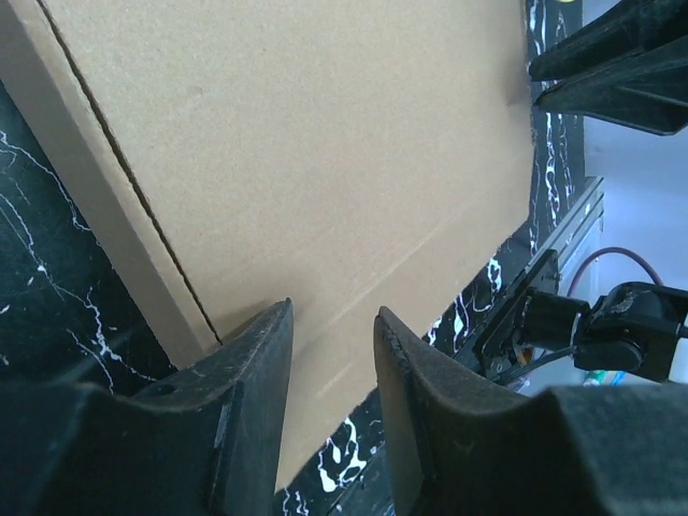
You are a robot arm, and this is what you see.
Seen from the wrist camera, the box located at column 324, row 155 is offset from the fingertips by 3 mm to the left.
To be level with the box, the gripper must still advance 50 mm.
